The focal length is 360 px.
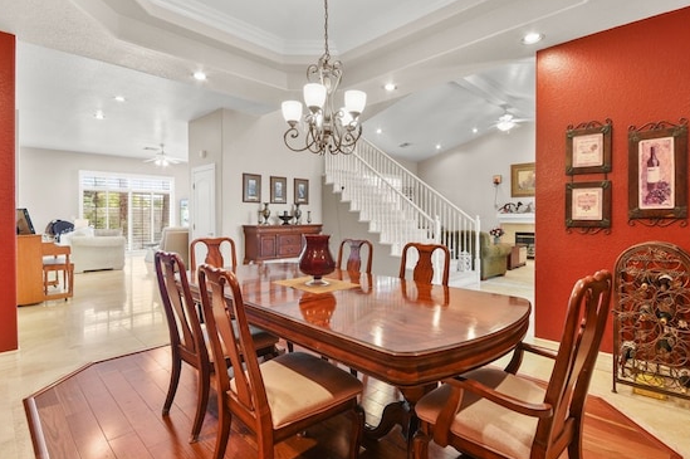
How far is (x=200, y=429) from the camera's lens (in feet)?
6.86

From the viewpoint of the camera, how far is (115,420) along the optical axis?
2275 mm

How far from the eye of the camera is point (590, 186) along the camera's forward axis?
2834 millimetres

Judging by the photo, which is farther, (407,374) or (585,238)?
(585,238)

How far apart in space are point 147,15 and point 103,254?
5.94 m

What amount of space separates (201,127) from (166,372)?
4590 mm

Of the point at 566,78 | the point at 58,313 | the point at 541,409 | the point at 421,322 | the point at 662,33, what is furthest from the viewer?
the point at 58,313

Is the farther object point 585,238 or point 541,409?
point 585,238

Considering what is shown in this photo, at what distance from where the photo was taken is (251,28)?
362cm

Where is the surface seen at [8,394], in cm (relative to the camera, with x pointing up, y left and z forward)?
(-111, 227, 263)

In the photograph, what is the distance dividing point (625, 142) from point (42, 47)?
5338 millimetres

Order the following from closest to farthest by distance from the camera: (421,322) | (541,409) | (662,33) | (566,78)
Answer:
(541,409) < (421,322) < (662,33) < (566,78)

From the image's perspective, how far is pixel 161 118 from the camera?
6.58 metres

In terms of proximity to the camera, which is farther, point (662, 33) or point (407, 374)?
point (662, 33)

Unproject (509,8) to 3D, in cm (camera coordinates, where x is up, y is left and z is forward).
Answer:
(181, -135, 279)

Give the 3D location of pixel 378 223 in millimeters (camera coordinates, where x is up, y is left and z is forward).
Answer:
(116, -619, 6313)

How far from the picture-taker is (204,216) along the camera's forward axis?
20.6ft

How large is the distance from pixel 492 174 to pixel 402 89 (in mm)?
6748

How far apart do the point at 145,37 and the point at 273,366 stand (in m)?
3.16

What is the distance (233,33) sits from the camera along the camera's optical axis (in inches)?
141

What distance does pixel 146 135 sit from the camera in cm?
786

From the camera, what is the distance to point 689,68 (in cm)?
236

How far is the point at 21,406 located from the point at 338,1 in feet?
12.4
